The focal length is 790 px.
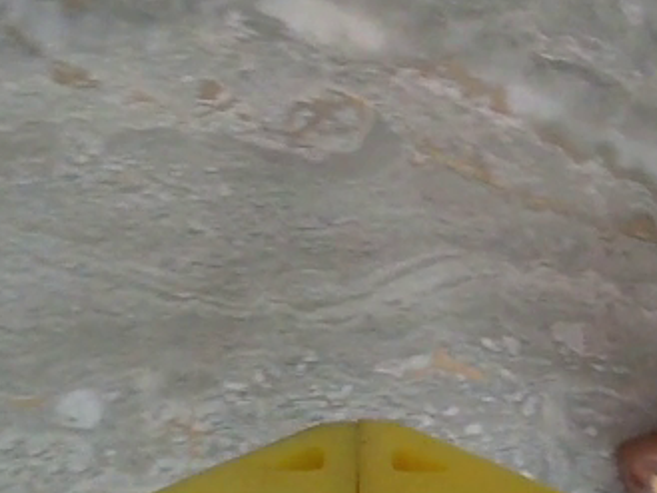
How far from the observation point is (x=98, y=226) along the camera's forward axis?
19.6 centimetres

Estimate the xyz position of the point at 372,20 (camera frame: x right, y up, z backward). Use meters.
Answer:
(0.011, 0.057, -0.195)

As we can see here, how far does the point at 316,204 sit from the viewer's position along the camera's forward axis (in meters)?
0.199

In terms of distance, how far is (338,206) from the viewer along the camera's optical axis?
19.9cm

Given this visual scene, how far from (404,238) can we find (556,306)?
4.4 centimetres

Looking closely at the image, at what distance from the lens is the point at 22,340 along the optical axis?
0.648 ft

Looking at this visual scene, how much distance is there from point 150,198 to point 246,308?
1.43 inches

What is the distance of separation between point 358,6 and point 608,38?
6.6 centimetres

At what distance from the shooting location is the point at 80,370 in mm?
199

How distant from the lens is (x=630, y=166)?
0.667ft

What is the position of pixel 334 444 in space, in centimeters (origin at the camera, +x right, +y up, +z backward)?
(0.1, -2.0, -8.4)

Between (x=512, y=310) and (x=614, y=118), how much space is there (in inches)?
2.24

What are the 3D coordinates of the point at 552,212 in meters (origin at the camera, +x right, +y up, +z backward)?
(0.058, 0.009, -0.203)

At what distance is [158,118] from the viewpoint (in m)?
0.194

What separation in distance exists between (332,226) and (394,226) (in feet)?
0.052

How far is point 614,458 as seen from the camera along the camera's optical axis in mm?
211

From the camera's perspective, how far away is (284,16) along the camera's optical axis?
193mm

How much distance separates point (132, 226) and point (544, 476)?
0.409ft
